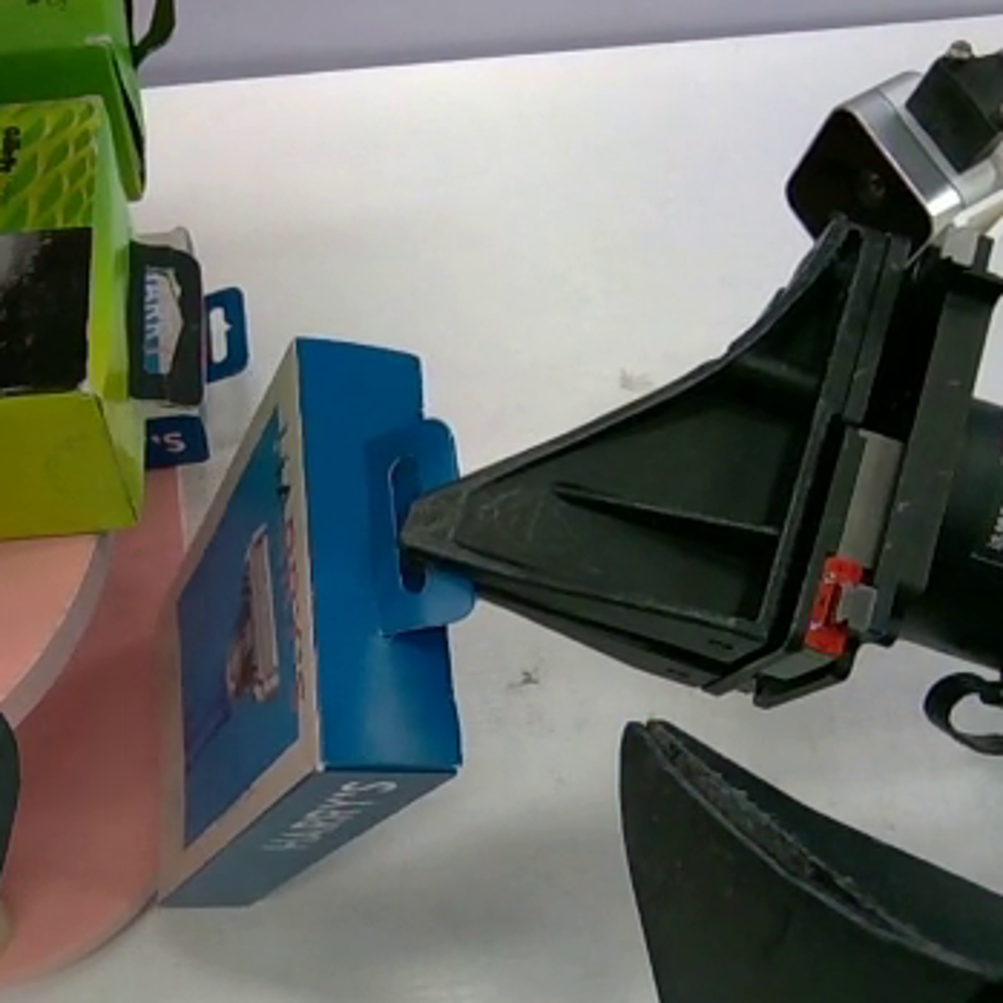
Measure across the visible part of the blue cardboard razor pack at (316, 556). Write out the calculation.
Real size ≈ 13.8 cm
Endpoints: (316, 340), (316, 860)
Size in the image = 860 - 340 = 520 px
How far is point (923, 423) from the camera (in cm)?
22.4
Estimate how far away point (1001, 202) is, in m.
0.262
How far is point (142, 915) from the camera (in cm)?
43.0
